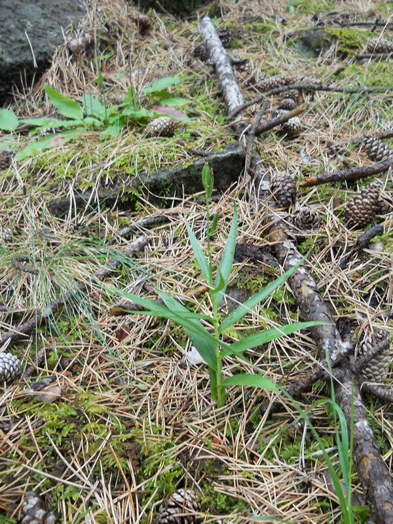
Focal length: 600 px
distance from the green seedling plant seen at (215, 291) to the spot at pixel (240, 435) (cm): 14.7
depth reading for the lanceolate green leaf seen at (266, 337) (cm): 55.2
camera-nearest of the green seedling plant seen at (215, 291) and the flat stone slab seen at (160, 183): green seedling plant
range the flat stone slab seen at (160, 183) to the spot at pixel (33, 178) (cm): 18.3
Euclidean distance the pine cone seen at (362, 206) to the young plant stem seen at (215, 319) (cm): 28.4
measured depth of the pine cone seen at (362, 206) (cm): 73.8
